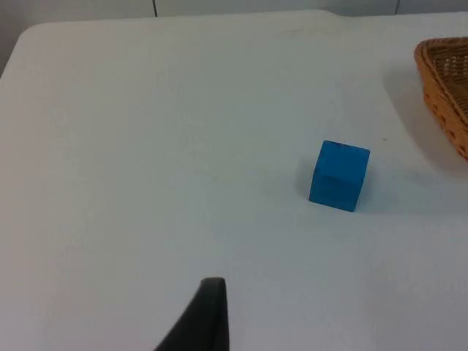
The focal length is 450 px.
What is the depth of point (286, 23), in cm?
71.2
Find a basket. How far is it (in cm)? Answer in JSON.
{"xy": [441, 58], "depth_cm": 56.7}
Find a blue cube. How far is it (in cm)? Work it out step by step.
Location: (341, 164)
Opposite edges: (331, 206), (346, 145)
Size in pixels = √((346 - 331)² + (206 - 145)²) = 63 px
Physical size ≈ 6.6 cm
Distance from the camera = focal length × physical size / size in pixels = 450 × 6.6 / 63 = 47.1 cm
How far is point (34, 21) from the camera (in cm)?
71.7
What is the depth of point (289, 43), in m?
0.676
